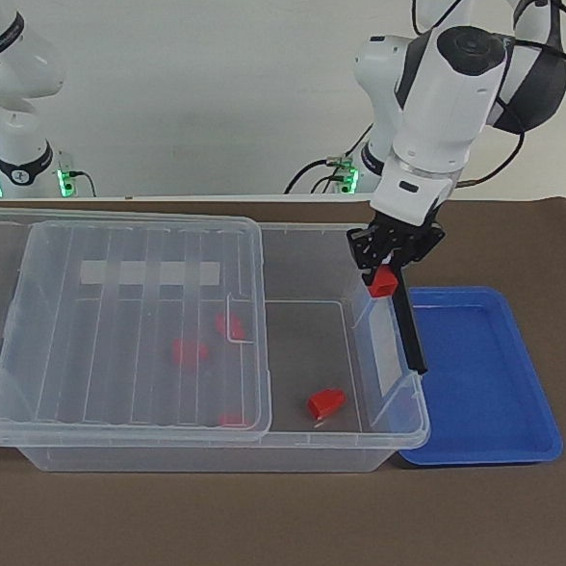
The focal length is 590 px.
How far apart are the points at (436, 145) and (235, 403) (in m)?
0.39
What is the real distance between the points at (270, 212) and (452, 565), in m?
0.73
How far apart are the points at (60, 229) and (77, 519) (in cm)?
44.9
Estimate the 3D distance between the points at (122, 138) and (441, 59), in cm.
139.3
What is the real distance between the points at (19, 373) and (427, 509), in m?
0.62
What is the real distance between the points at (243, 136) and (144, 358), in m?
1.26
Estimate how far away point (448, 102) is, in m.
0.60
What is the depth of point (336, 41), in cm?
162.9
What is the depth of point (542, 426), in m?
0.94
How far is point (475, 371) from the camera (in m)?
1.01
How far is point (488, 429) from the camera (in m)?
0.95
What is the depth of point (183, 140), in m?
1.88
